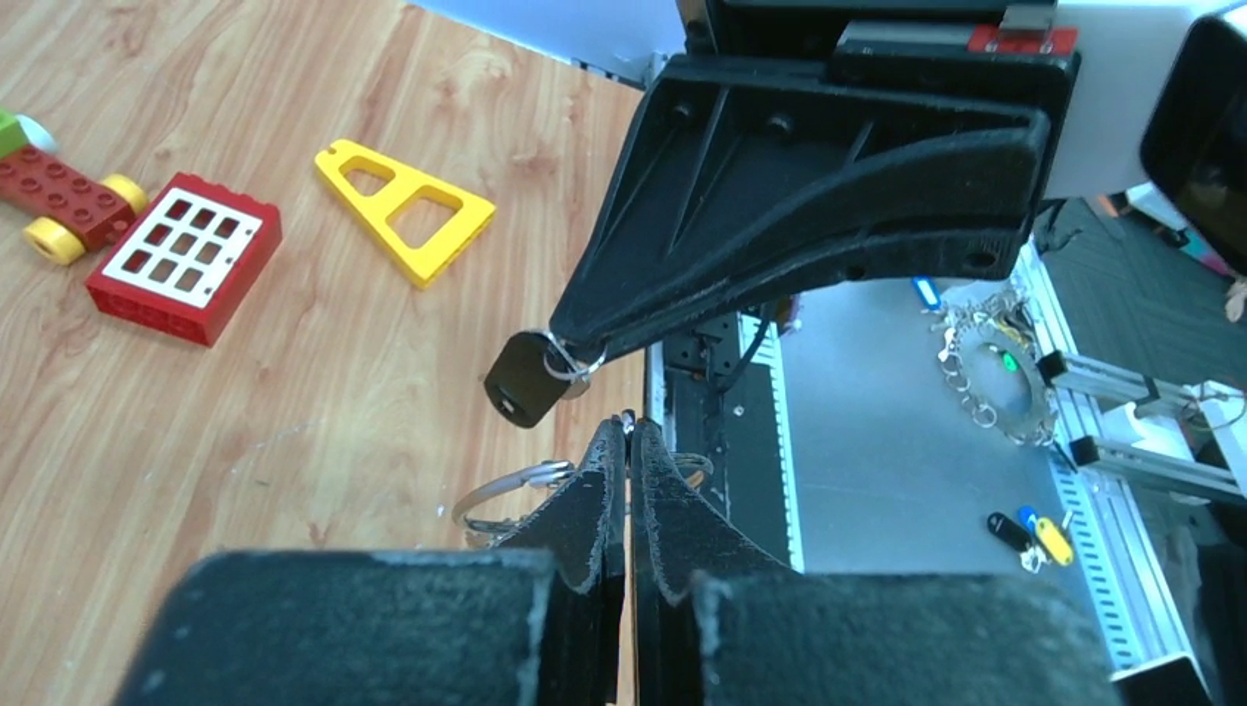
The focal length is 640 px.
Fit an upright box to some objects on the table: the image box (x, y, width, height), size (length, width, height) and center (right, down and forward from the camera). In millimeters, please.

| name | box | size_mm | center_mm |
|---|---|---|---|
| red toy window block | [87, 174, 194, 172] | [97, 69, 34] | [-268, -55, 402] |

